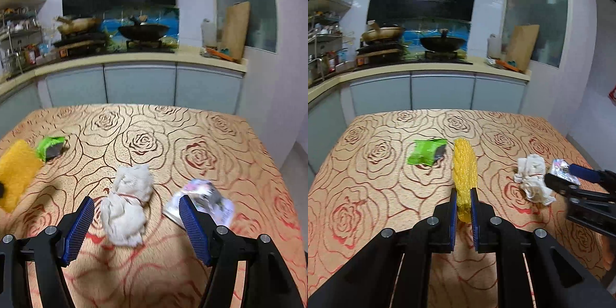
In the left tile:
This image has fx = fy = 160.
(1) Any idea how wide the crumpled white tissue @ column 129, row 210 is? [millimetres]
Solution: 42 millimetres or so.
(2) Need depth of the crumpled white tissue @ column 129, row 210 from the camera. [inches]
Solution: The depth is 5.8 inches.
